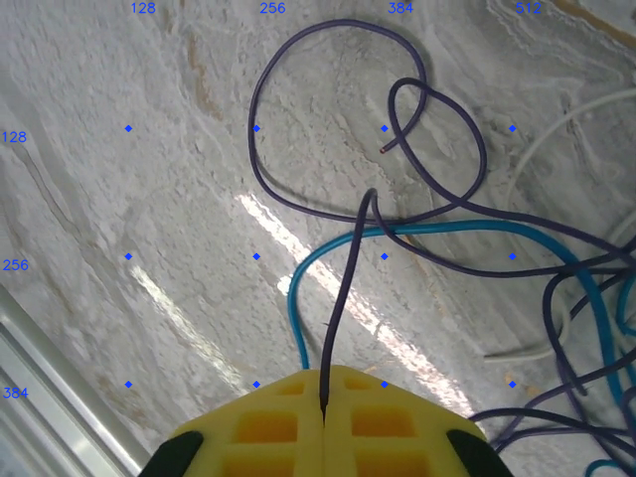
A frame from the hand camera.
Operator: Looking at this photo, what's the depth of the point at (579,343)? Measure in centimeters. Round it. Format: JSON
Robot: {"result_cm": 12}
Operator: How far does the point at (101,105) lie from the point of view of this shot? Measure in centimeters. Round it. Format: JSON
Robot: {"result_cm": 17}
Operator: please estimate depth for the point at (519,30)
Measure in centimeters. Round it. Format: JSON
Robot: {"result_cm": 11}
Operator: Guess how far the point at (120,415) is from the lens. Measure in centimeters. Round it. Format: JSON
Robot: {"result_cm": 21}
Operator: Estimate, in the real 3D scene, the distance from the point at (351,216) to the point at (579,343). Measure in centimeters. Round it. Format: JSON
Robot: {"result_cm": 8}
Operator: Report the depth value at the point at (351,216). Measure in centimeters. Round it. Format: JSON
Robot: {"result_cm": 14}
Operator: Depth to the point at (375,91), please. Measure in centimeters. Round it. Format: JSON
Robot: {"result_cm": 12}
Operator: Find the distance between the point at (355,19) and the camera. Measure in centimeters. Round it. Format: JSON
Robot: {"result_cm": 12}
